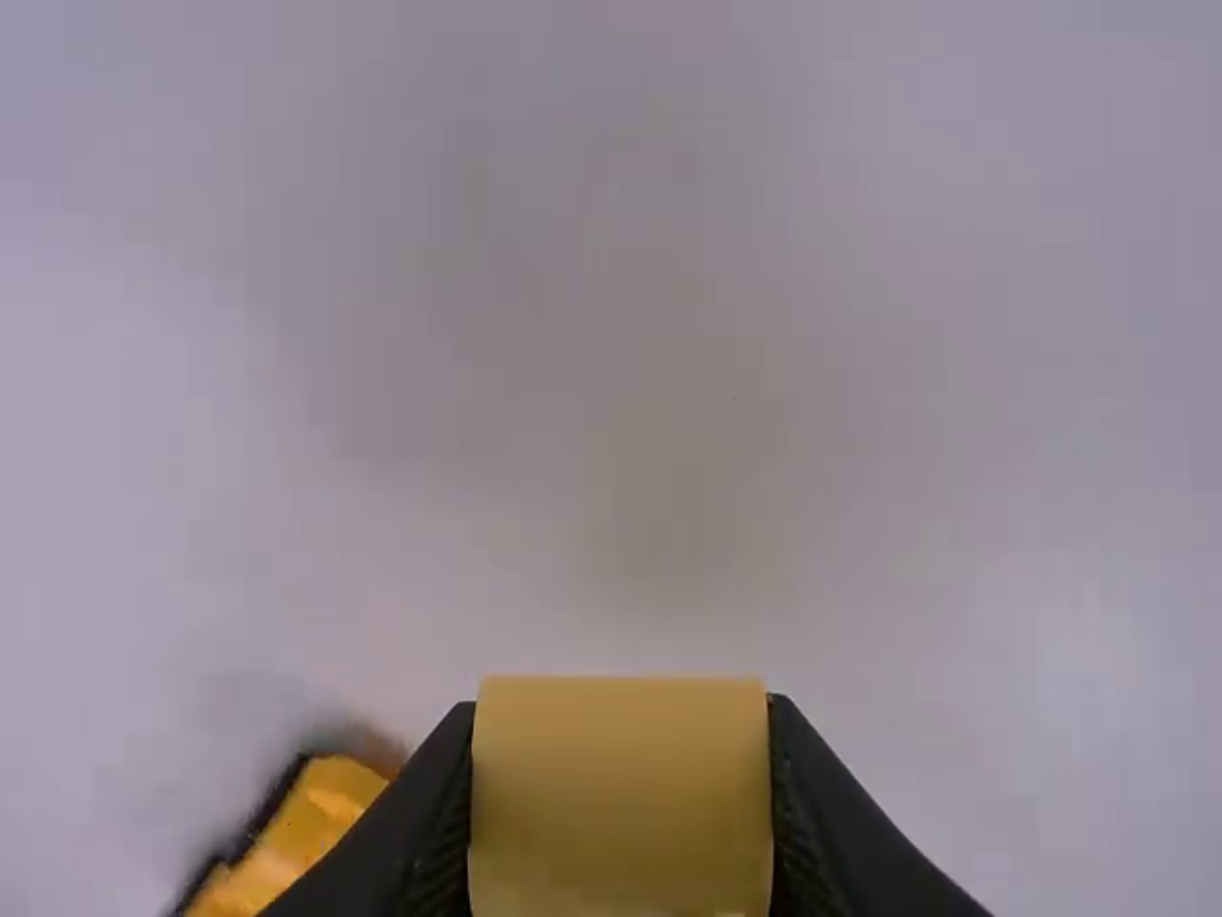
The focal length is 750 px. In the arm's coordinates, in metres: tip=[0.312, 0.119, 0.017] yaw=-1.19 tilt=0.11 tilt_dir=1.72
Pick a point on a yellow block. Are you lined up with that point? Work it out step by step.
Yellow block: pixel (623, 791)
Where the gripper would land: (618, 742)
Gap right in the image: about 0.002 m
Gap up in the image: about 0.008 m (as if seen from straight overhead; perspective puts the point's pixel below the landing spot)
Image right, in the arm's axes = (cos(yaw), sin(yaw)) = (cos(-1.19), sin(-1.19)) = (0.372, -0.928)
Image up, in the arm's axes = (-sin(yaw), cos(yaw)) = (0.928, 0.372)
Move = gap right * image right + gap up * image up = 0.002 * (0.372, -0.928) + 0.008 * (0.928, 0.372) = (0.008, 0.001) m
Target = tip + move = (0.312, 0.119) + (0.008, 0.001) = (0.320, 0.120) m
Distance to move = sqrt(0.008^2 + 0.001^2) = 0.008 m
Lined up (within 0.02 m)? 0.008 < 0.02, so yes
